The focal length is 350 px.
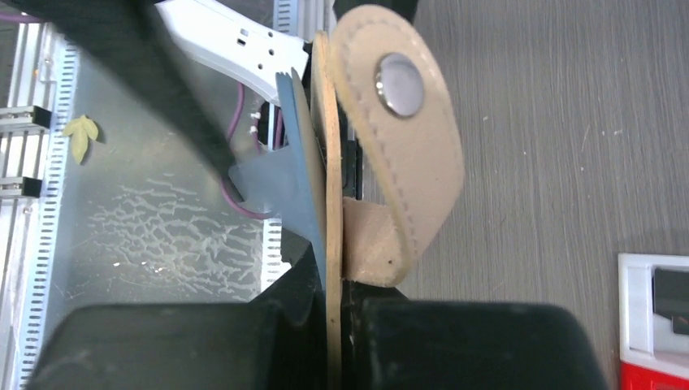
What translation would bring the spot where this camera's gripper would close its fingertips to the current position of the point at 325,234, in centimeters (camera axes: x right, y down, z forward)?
(0.0, -1.0, -6.6)

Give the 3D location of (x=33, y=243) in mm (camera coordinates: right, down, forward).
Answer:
(-479, 69, 543)

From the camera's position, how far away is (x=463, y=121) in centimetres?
48.2

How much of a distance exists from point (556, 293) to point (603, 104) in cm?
25.7

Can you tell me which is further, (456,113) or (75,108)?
(75,108)

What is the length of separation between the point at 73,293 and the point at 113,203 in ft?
0.478

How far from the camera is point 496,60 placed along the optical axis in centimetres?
48.8

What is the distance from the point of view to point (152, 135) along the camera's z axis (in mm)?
543

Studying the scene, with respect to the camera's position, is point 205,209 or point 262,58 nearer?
point 262,58

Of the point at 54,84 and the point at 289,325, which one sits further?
the point at 54,84

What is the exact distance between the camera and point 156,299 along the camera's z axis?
50.2 centimetres

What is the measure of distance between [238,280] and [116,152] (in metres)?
0.286

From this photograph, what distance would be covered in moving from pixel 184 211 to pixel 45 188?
0.812 feet

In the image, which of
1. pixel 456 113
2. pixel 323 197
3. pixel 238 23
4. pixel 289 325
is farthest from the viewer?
pixel 456 113

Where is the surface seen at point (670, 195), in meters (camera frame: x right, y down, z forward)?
(0.411, -0.005, 0.432)

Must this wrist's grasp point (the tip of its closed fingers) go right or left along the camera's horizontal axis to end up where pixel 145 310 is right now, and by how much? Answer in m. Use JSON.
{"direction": "left", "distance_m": 0.016}

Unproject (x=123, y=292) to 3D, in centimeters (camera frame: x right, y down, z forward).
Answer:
(-31.8, 13.6, 51.1)

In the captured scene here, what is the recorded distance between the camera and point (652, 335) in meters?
0.410

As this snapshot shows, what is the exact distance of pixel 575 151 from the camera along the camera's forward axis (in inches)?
17.93

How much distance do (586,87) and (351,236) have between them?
0.525m

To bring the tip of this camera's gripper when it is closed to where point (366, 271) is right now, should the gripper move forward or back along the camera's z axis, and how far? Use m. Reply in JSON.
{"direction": "back", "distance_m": 0.066}

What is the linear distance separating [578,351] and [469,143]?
0.479 meters

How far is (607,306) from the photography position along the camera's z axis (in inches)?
16.68

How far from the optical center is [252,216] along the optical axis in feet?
1.633

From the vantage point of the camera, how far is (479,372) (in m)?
0.030

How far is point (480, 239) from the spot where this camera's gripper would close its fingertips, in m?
0.360

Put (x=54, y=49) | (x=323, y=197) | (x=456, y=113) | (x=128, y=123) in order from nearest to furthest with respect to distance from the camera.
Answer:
(x=323, y=197) < (x=456, y=113) < (x=128, y=123) < (x=54, y=49)
